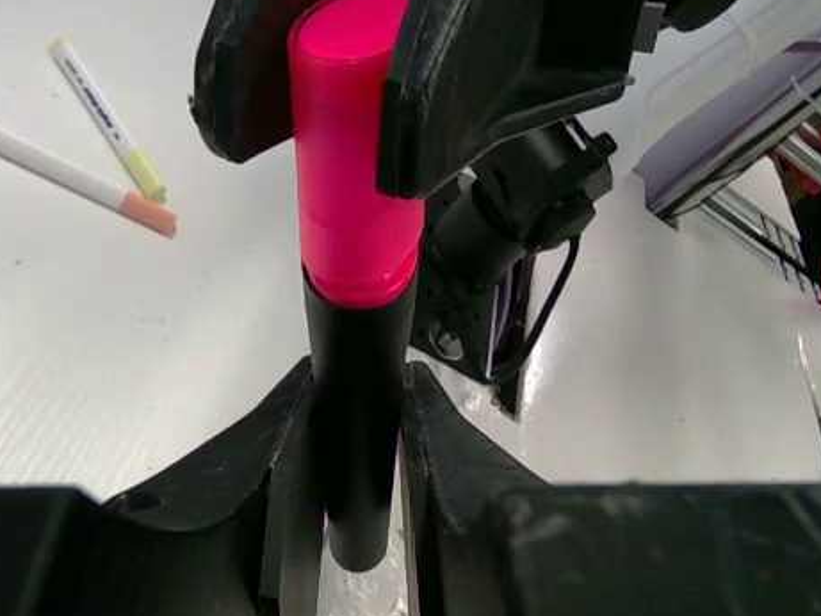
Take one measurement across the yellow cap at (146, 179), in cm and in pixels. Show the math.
Physical size ≈ 3.5 cm
Edge pixels: (129, 152), (160, 200)
Size in pixels = sqrt((160 - 129)^2 + (200 - 152)^2) = 57 px
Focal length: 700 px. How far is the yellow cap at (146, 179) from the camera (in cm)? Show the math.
Distance = focal length * physical size / size in pixels = 700 * 3.5 / 57 = 43.0 cm
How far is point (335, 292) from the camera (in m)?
0.096
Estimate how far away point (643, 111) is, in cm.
39.9
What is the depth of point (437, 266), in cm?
49.8
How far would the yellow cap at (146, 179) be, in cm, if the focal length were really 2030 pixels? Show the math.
Distance = focal length * physical size / size in pixels = 2030 * 3.5 / 57 = 124.6 cm
